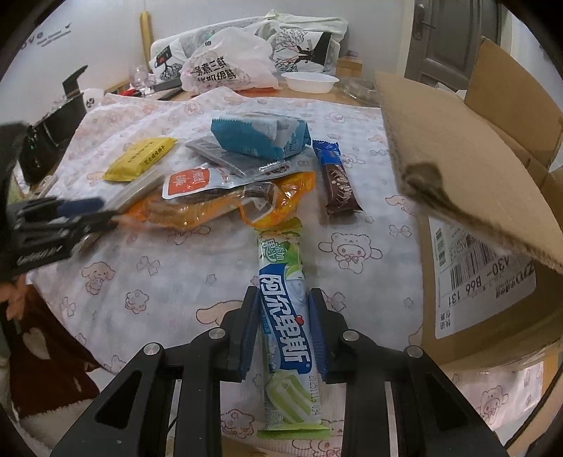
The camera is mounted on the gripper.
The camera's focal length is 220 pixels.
Q: Say the depth of the point at (343, 124). Answer in centimeters. Reply in plain English.
A: The point at (343, 124) sits 29.3 centimeters from the camera.
Q: Give the range difference of the point at (113, 169) relative to the point at (114, 289). Answer in centimeters. Reply in plain English.
A: Along the optical axis, the point at (113, 169) is offset behind the point at (114, 289) by 8.2 centimeters.
Q: Give the 3D distance separating the point at (429, 232) and the point at (265, 92). Answer in centimeters. Reply in plain English.
A: In the real scene, the point at (429, 232) and the point at (265, 92) are separated by 44.0 centimeters, point to point.
Q: distance from camera to the point at (363, 123)? Answer in centimeters. Reply in plain English.
A: Measured from the camera, the point at (363, 123) is 30.1 centimeters away.
Q: How much is the distance from the point at (363, 123) to the point at (113, 169)? Answer in centimeters. Reply in plain English.
A: Going straight from the point at (363, 123) to the point at (113, 169) covers 37.9 centimeters.
Q: Which is closer: the point at (265, 92), the point at (232, 235)? Reply in plain English.
A: Of the point at (265, 92) and the point at (232, 235), the lower depth value goes to the point at (232, 235).
Q: What's the straight distance from the point at (232, 235) over to the point at (343, 124)? Answer in centimeters. Reply in plain English.
A: The point at (343, 124) lies at a distance from the point at (232, 235) of about 25.8 centimeters.
